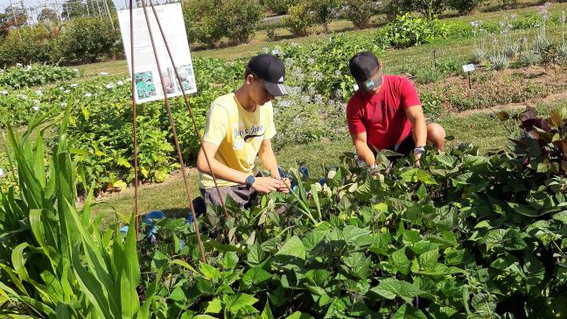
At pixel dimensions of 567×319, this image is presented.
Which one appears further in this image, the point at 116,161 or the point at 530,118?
the point at 116,161

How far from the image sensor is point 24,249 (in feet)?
7.50

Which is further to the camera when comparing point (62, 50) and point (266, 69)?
point (62, 50)

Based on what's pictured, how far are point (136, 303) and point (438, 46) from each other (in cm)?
1205

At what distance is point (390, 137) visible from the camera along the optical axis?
4.29 m

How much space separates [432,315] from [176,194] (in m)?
4.42

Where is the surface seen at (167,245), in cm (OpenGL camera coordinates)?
(-44, -33, -222)

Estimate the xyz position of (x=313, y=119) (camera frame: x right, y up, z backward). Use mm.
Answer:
(384, 506, -7465)

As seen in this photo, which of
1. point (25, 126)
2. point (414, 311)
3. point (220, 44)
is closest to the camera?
point (414, 311)

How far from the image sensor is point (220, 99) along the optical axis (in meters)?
3.51

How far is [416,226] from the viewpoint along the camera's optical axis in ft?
7.37

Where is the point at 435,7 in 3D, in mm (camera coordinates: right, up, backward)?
(4995, 4995, -19312)

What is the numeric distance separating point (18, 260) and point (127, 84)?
8.77 m

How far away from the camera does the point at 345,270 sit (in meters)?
1.88

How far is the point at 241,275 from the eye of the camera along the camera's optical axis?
2.01 metres

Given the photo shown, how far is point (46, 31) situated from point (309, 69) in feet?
71.0

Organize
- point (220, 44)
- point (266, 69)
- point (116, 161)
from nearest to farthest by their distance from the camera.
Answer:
point (266, 69) < point (116, 161) < point (220, 44)

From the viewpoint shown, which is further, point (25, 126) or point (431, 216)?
point (25, 126)

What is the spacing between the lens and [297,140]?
23.5ft

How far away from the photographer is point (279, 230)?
231 centimetres

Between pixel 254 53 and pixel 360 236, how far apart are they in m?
16.5

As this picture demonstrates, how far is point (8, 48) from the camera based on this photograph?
24703mm

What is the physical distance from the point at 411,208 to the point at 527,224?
1.39 ft
